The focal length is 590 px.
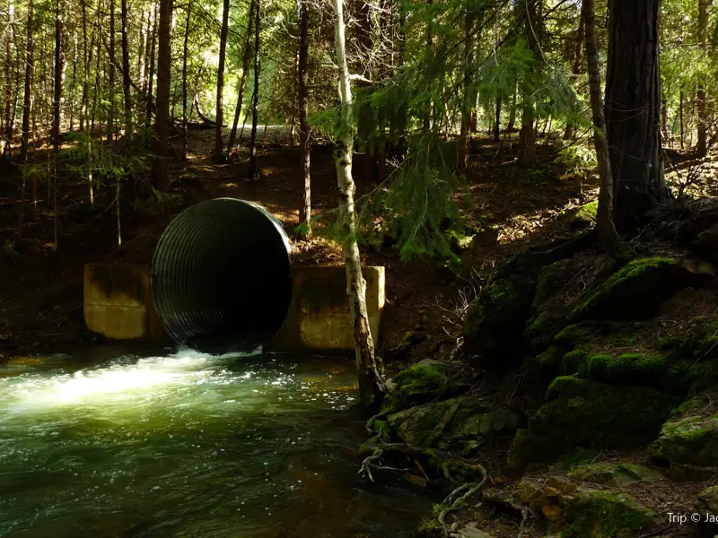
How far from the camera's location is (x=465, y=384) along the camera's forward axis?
6.27m

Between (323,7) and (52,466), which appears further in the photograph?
(323,7)

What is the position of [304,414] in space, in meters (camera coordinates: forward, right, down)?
(7.50, -0.69, 1.85)

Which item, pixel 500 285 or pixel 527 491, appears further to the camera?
pixel 500 285

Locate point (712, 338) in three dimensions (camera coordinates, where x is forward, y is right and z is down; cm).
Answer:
(398, 243, 48)

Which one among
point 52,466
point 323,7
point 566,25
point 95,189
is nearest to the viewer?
point 52,466

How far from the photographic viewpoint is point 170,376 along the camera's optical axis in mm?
9806

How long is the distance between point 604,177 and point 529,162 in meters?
8.29

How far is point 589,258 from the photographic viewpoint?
19.8 feet

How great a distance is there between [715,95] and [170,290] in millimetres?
10202

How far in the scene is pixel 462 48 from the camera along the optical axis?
609cm

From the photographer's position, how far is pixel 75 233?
564 inches

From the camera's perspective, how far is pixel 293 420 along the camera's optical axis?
23.7ft

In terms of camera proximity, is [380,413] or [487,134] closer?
[380,413]

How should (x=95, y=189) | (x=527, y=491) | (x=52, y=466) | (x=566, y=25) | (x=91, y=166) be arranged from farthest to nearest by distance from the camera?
(x=95, y=189) > (x=91, y=166) > (x=566, y=25) > (x=52, y=466) > (x=527, y=491)

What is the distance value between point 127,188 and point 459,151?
11745 millimetres

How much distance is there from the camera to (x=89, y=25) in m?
16.2

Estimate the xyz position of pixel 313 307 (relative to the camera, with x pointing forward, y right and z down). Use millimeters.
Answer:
(11123, -849, 718)

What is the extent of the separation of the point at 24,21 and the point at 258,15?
24.5 ft

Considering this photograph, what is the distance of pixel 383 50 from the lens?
36.1 ft

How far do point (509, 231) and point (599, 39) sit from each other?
4.07 metres

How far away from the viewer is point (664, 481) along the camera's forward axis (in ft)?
10.9

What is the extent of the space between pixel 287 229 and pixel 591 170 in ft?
22.3
